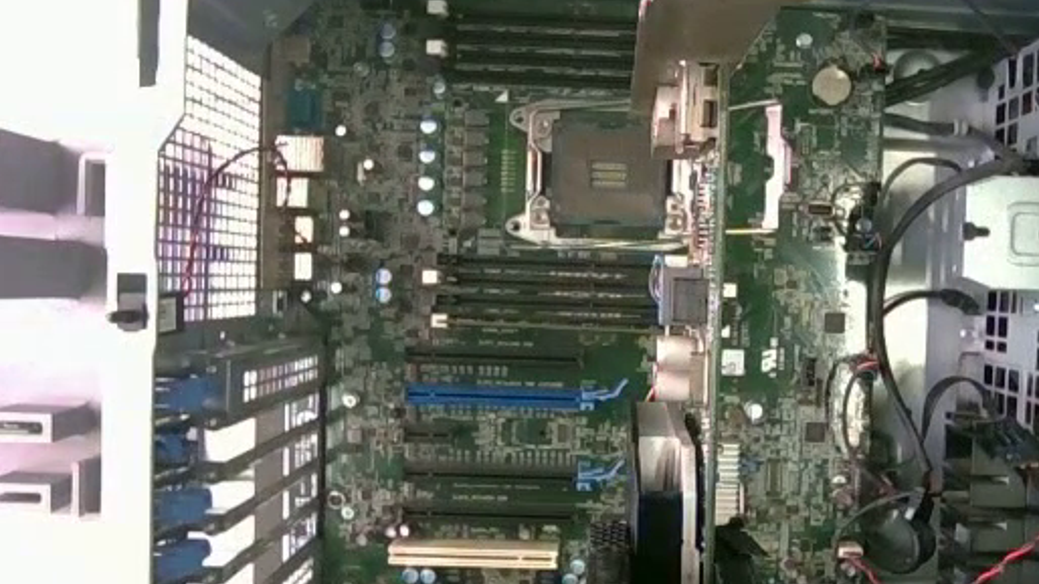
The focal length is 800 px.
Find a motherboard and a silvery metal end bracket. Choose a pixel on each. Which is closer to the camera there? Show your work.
Motherboard: at (524, 275), depth ≈ 41.1 cm
Silvery metal end bracket: at (1035, 235), depth ≈ 33.8 cm
Compare the depths: 33.8 < 41.1
Closer: silvery metal end bracket
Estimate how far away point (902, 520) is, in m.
0.413
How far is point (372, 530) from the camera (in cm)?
41.4
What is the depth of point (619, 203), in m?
0.410
